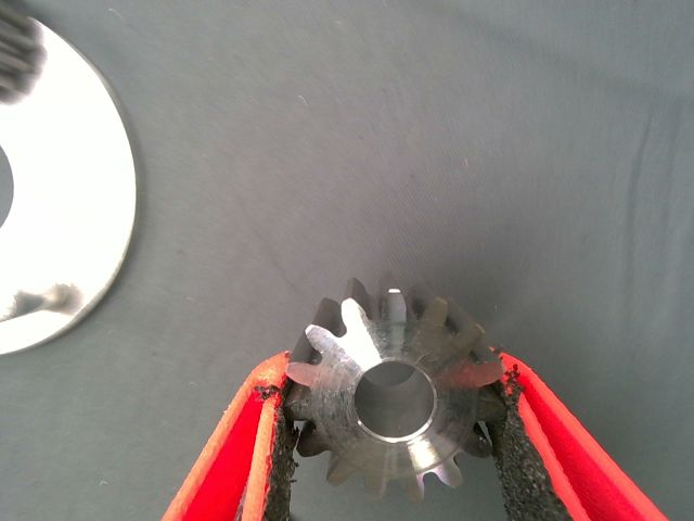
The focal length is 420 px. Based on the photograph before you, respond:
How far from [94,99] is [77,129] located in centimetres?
1.3

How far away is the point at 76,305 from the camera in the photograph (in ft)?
0.54

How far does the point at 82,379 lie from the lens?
0.17 m

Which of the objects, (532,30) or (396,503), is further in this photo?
(396,503)

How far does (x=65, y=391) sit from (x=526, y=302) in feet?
0.65

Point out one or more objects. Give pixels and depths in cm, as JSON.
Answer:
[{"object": "smaller gear", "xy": [352, 364], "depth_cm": 7.5}, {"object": "plate", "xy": [76, 207], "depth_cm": 16.0}]

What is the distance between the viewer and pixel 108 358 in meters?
0.17

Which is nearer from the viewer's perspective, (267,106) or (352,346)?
(352,346)

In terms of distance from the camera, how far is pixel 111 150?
0.16m

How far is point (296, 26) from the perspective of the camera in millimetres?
161

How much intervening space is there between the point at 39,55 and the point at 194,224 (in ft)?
0.27

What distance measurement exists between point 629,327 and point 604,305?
0.045 ft

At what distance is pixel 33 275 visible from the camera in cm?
16.3

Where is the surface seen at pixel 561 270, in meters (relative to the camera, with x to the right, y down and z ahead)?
(0.083, 0.006, 0.165)

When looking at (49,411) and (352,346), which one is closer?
(352,346)

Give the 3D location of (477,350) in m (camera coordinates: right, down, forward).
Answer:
(0.024, 0.018, 0.079)

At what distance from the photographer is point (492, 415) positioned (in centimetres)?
7.9

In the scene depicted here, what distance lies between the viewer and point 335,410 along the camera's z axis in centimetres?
7.6
